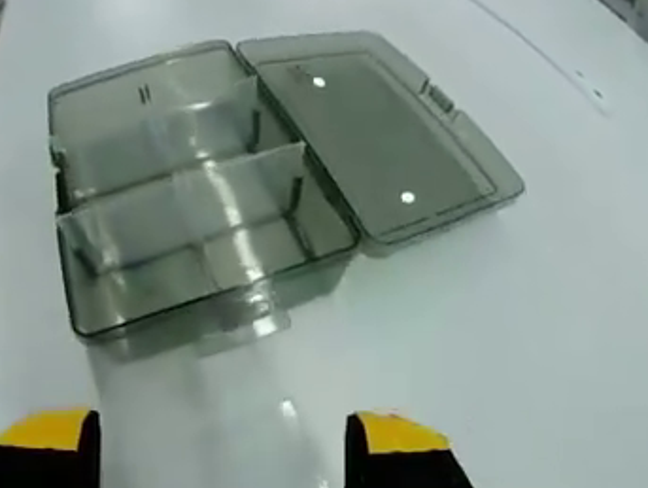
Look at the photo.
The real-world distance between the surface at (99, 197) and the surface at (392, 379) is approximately 18.5 cm.
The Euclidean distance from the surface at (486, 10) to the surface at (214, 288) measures 48.2 cm.
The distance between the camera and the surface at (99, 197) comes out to 20.1 cm.
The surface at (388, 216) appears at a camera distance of 18.3 cm.
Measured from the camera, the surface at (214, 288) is 18.4 cm away.
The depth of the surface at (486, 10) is 42.3 cm.
